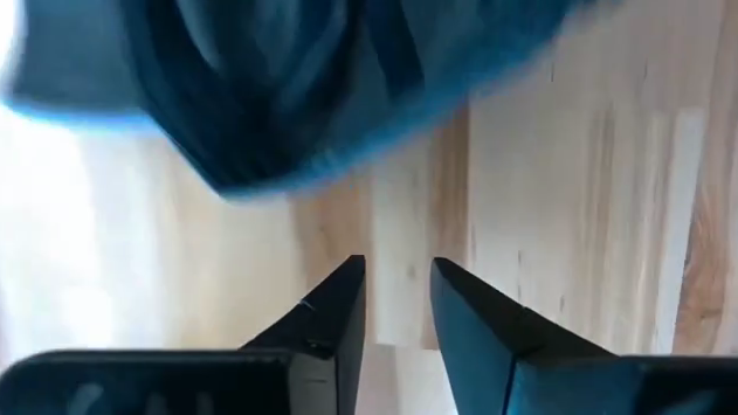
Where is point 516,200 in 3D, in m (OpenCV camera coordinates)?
(0.070, -0.003, 0.178)

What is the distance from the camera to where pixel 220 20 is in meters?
0.18

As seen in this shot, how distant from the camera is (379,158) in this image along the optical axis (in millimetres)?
190

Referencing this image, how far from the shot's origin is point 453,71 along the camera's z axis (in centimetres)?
16.9

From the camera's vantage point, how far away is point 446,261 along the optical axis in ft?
0.34

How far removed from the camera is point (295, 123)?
0.612 feet

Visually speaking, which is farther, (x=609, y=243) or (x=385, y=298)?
(x=385, y=298)

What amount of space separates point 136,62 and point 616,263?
0.797 ft

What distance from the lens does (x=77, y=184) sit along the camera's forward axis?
23.6 centimetres

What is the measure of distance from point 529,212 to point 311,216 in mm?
110

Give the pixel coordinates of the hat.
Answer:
(299, 91)

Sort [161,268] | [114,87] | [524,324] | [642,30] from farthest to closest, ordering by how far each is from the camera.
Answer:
[161,268], [114,87], [642,30], [524,324]

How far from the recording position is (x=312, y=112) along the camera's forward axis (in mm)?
185

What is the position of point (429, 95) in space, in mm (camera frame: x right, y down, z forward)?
(28, -51, 174)

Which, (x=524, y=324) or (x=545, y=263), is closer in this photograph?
(x=524, y=324)

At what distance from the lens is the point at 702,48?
0.490 feet

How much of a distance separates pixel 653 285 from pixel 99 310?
0.33 m
